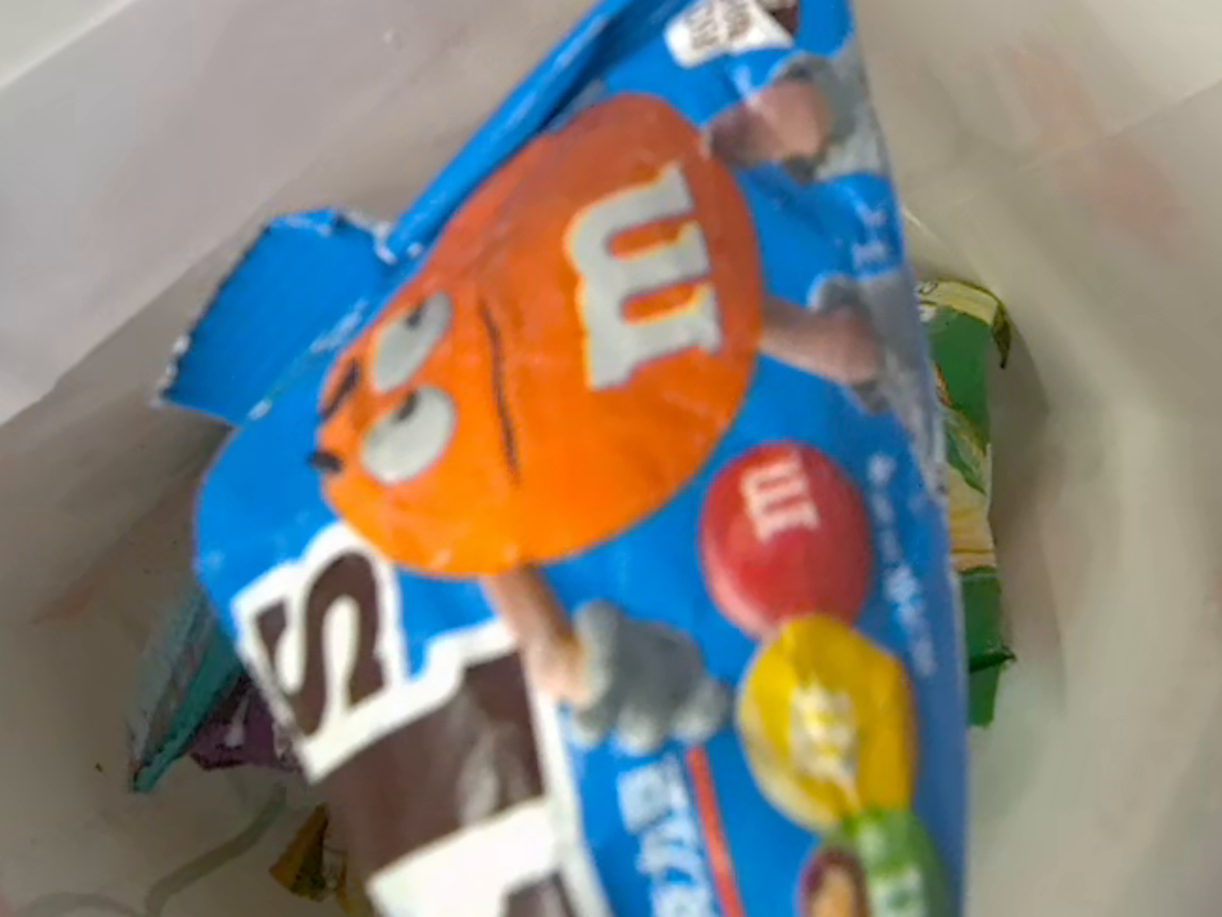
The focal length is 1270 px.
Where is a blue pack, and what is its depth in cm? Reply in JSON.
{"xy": [570, 500], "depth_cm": 7.3}
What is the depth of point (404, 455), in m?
0.076
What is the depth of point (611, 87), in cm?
9.1
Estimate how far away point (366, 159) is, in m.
0.173
